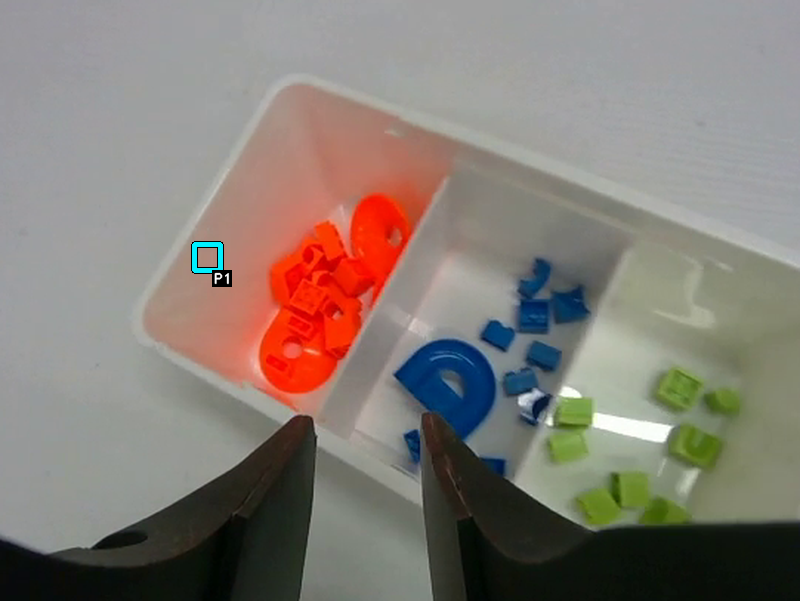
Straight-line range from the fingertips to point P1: 15.9 cm.
